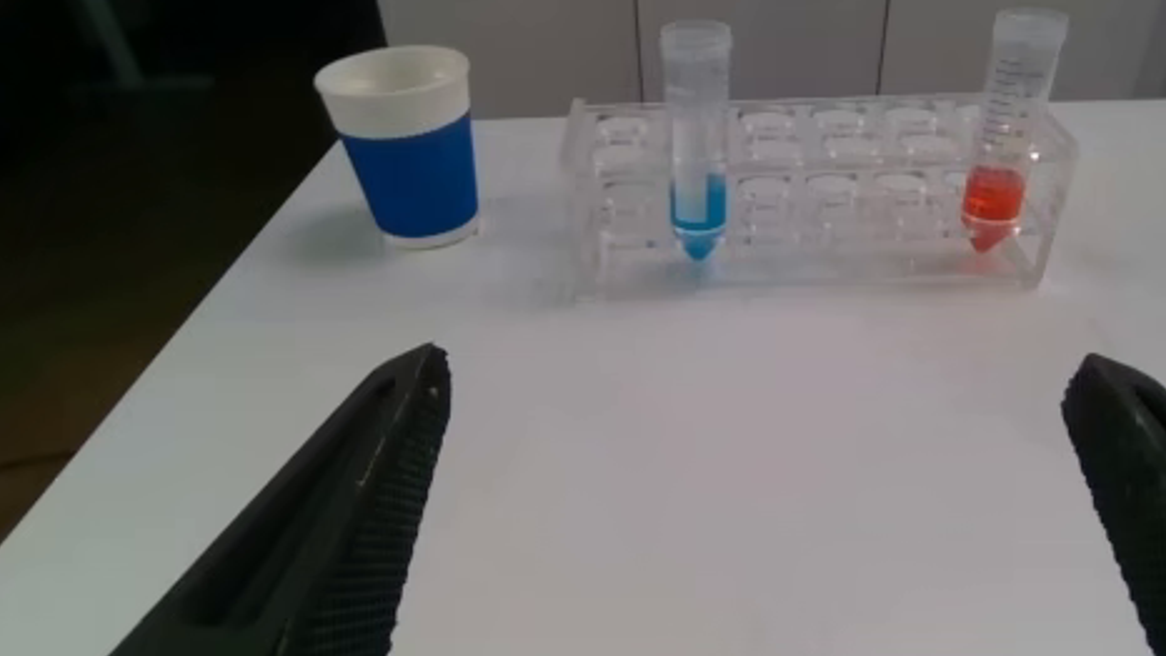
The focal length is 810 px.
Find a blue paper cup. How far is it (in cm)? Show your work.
Location: (414, 121)
Edge pixels: (391, 49), (403, 247)
Size in pixels = sqrt((403 - 391)^2 + (247 - 49)^2) = 198 px
Real size: about 10.8 cm
Depth = focal length * real size / size in pixels = 810 * 10.8 / 198 = 44.2 cm
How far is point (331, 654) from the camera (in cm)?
7.8
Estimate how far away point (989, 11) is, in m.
1.168
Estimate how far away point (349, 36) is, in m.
3.108
